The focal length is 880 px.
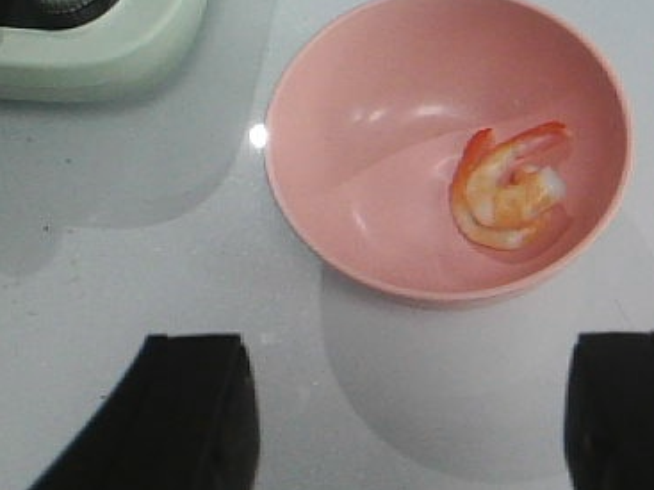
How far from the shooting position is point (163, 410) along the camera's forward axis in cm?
10.0

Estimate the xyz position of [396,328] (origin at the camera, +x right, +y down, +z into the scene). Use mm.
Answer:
(27, 33, 348)

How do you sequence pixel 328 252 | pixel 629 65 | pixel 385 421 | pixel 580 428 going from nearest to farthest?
pixel 580 428 → pixel 328 252 → pixel 385 421 → pixel 629 65

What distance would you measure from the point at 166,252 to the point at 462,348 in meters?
0.13

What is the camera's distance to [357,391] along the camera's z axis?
13.37 inches

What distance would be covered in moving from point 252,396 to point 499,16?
26.2cm

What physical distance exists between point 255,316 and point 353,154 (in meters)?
0.08

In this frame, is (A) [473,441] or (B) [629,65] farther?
(B) [629,65]

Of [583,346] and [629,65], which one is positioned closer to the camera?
[583,346]

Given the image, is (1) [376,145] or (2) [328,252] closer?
(2) [328,252]

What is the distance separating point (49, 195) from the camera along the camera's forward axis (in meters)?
0.39

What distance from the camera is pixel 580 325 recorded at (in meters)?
0.34

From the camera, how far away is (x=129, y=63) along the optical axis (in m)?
0.35

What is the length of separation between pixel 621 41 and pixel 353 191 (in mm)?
149

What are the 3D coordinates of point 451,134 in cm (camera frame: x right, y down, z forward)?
(5.3, -4.7, 37.1)

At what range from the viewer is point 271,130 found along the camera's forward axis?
0.32 m

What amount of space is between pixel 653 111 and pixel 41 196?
0.27 metres

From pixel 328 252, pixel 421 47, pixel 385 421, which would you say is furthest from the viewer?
pixel 421 47

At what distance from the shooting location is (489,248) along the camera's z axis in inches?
13.53

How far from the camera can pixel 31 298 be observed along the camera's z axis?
14.67 inches

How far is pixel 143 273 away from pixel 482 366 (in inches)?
5.63

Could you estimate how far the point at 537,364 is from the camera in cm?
33.6

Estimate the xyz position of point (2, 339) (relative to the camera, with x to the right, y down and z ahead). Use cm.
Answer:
(-12.8, 3.7, 36.7)
